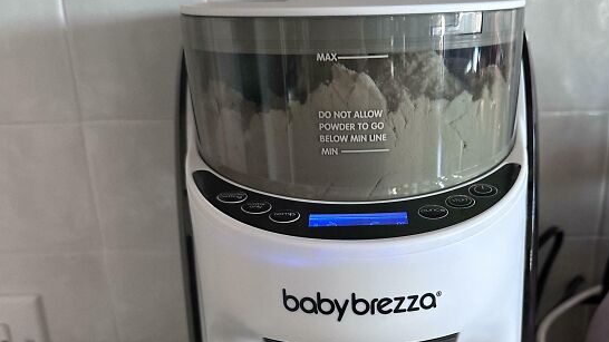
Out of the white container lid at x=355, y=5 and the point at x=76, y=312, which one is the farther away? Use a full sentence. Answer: Checking the white container lid at x=355, y=5 against the point at x=76, y=312, the farther from the camera turns out to be the point at x=76, y=312.
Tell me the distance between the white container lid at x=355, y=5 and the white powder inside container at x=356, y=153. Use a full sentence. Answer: The actual distance between the white container lid at x=355, y=5 and the white powder inside container at x=356, y=153 is close to 7.4 cm.
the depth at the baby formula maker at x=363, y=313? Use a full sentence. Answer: The camera is separated from the baby formula maker at x=363, y=313 by 62.6 cm.
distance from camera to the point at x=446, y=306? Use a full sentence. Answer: The point at x=446, y=306 is at a depth of 63.7 cm.
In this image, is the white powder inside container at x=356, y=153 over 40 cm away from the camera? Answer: yes
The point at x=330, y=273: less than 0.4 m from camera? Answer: no
